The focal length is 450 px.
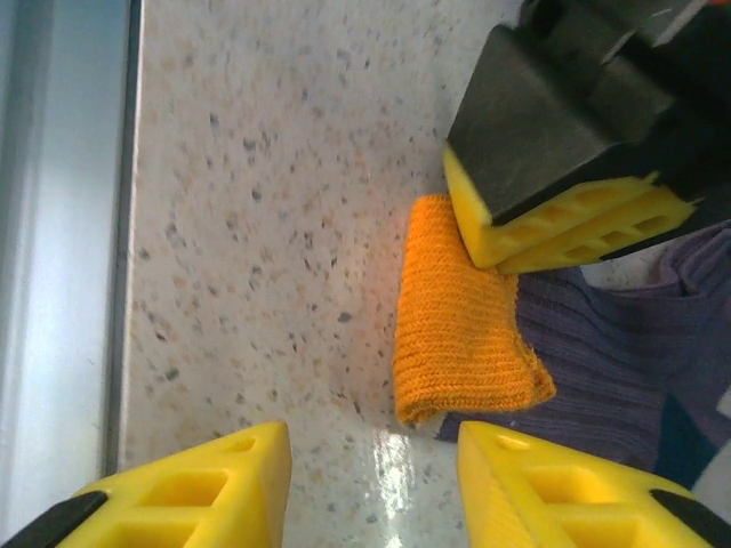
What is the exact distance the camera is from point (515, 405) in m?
0.124

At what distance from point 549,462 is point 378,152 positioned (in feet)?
0.413

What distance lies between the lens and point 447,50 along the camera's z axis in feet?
0.656

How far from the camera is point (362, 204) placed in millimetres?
159

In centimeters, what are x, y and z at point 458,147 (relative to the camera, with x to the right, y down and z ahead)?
(2.7, -3.9, 13.3)

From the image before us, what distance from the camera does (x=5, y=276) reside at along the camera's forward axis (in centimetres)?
11.7

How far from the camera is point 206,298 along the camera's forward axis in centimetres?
12.6

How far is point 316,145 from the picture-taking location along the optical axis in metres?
0.155

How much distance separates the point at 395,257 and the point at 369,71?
75 mm

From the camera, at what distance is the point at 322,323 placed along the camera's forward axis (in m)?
0.142

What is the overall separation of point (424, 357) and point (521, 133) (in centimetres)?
6.7

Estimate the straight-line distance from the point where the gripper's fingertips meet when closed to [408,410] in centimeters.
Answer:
3.8

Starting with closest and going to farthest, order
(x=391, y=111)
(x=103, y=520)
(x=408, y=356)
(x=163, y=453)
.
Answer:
(x=103, y=520), (x=163, y=453), (x=408, y=356), (x=391, y=111)

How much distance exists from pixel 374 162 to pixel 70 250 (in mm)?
102

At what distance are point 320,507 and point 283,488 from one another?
0.047m

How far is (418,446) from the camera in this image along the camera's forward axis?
0.488ft

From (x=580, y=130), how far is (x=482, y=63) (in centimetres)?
4.5

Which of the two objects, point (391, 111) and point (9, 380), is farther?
point (391, 111)

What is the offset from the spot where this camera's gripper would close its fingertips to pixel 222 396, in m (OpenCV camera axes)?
(-0.041, -0.002, 0.029)

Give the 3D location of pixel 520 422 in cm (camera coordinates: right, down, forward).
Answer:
(5.6, 5.3, 16.3)

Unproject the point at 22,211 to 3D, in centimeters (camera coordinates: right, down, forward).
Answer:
(-9.6, -1.9, 12.3)

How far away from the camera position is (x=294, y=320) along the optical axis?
0.137 meters

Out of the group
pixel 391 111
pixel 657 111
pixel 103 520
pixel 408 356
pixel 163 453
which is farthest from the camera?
pixel 391 111

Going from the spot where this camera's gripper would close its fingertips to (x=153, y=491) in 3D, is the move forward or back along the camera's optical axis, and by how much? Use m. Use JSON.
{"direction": "back", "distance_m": 0.026}

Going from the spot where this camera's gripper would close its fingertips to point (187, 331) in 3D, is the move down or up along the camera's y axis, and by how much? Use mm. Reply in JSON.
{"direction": "up", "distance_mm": 20}

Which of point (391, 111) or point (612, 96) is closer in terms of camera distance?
point (612, 96)
